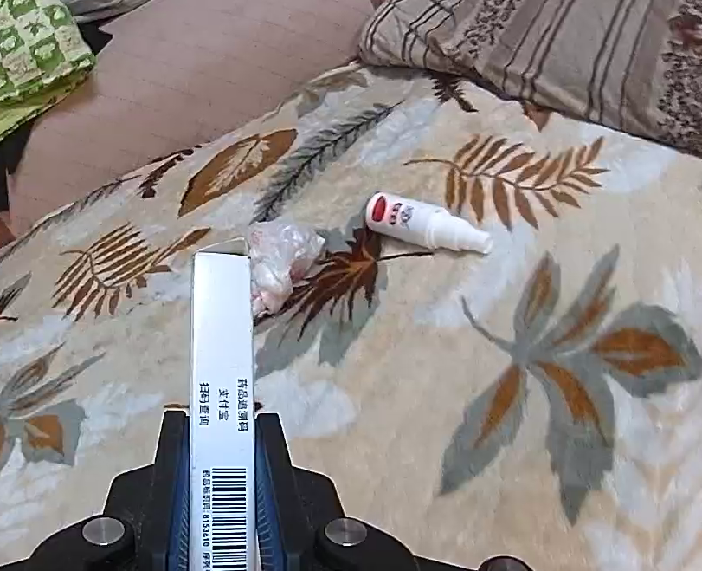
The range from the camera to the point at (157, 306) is 39.5 cm.
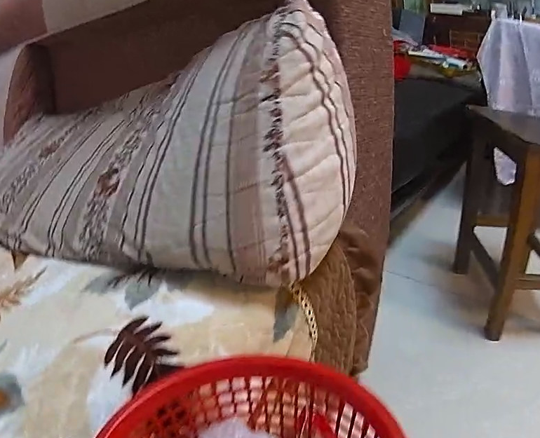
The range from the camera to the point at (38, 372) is 31.8 cm.
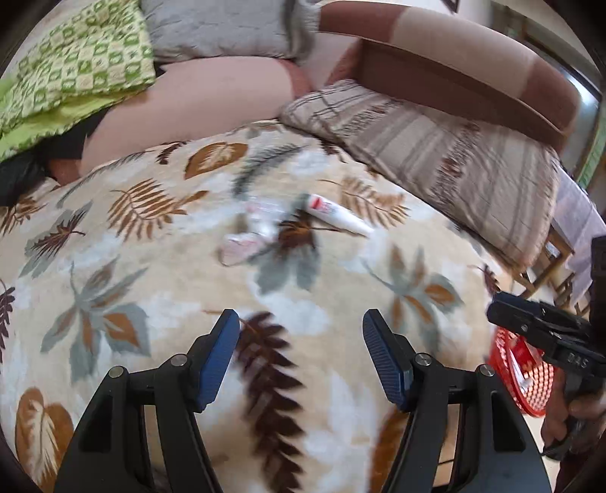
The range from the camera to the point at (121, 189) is 29.8 cm.
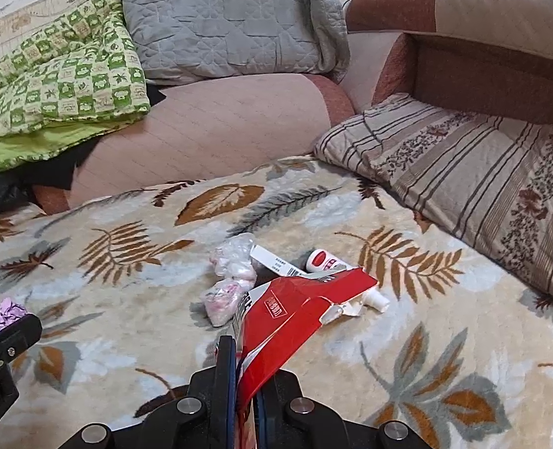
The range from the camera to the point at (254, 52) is 69.8 cm.
